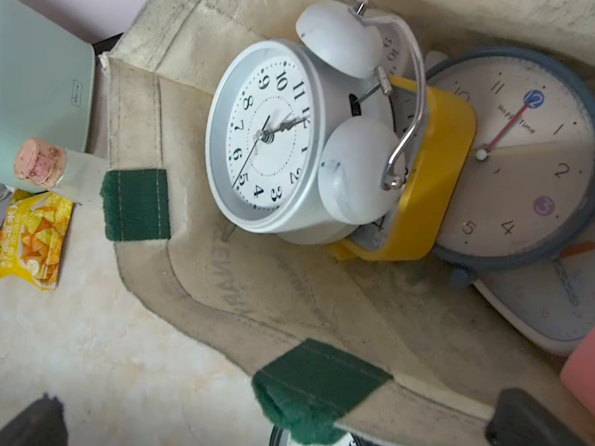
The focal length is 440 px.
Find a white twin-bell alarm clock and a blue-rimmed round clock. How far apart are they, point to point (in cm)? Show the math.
White twin-bell alarm clock: pixel (306, 152), depth ≈ 21.9 cm
Blue-rimmed round clock: pixel (530, 190), depth ≈ 25.2 cm
Gap in the image plane ≈ 13.1 cm
Depth gap = 25.2 - 21.9 = 3.3 cm
Straight-line distance = √(gap in the image plane² + depth gap²) = √(13.1² + 3.3²) = 13.5 cm
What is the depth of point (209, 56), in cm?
28.7
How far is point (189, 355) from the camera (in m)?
0.449
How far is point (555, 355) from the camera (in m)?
0.247
